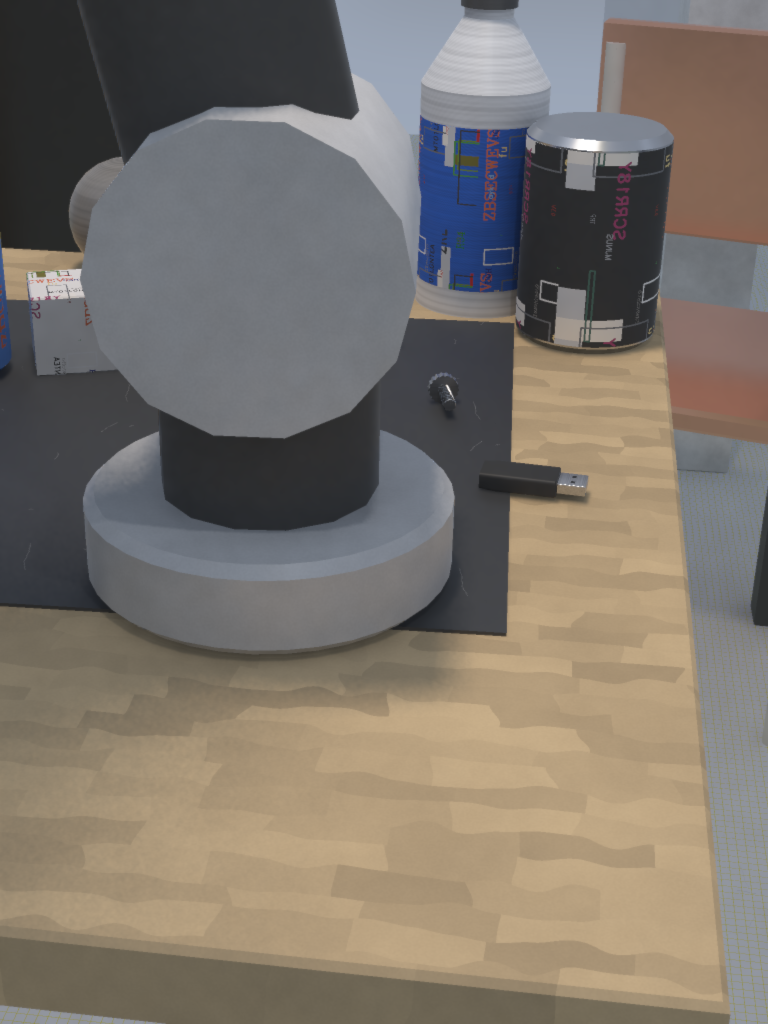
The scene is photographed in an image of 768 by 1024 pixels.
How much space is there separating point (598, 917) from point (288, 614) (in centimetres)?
15.6

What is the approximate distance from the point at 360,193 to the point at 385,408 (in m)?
0.266

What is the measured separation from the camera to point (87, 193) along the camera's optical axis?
2.843 ft

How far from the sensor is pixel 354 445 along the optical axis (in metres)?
0.541

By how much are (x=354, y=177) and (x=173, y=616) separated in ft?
0.533

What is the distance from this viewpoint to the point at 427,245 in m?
0.846

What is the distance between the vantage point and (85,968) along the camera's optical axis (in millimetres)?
411

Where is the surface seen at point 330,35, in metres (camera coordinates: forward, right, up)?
(0.488, -0.017, 0.150)

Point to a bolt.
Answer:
(444, 390)

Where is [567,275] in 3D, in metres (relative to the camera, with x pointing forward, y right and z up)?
(0.783, 0.093, 0.119)

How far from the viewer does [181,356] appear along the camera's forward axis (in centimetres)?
49.2

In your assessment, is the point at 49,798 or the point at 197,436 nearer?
the point at 49,798

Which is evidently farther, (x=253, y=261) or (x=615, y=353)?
(x=615, y=353)

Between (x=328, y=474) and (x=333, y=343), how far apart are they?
62mm

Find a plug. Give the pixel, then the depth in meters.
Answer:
(530, 479), 0.644 meters

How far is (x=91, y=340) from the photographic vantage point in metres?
0.754

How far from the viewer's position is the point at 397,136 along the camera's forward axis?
547 mm

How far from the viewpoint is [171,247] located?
1.563 ft

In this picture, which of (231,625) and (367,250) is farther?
(231,625)
